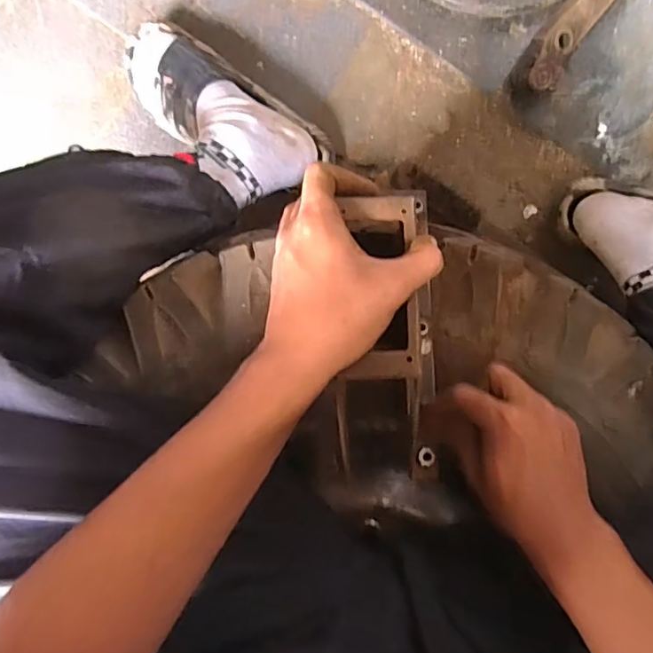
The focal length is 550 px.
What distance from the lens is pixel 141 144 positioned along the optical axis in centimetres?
66.9

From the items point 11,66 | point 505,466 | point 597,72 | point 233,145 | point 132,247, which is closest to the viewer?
point 505,466

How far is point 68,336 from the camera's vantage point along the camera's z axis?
0.44m

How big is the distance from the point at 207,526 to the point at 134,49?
1.695 ft

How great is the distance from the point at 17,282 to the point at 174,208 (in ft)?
0.46

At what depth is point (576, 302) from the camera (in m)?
0.47

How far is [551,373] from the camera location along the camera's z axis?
1.542 feet

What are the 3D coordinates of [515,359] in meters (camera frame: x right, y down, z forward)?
(0.167, 0.027, 0.470)

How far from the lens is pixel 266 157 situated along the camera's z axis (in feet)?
1.81

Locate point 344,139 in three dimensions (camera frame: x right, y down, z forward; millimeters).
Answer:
(24, -229, 642)

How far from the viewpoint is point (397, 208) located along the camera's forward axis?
34.4 centimetres

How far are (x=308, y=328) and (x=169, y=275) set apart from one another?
0.23 metres

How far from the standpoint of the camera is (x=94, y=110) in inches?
26.16

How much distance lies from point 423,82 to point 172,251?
0.36m

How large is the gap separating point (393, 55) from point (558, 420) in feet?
1.52

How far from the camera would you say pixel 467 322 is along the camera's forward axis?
0.47 metres

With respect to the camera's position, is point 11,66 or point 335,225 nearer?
point 335,225

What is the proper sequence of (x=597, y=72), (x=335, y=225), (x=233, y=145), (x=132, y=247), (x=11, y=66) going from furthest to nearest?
(x=11, y=66)
(x=597, y=72)
(x=233, y=145)
(x=132, y=247)
(x=335, y=225)

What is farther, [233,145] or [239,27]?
[239,27]

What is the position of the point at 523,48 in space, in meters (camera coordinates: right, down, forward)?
(0.236, -0.335, 0.599)

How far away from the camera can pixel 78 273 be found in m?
0.43

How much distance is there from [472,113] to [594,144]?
6.04 inches

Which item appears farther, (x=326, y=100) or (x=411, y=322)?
(x=326, y=100)
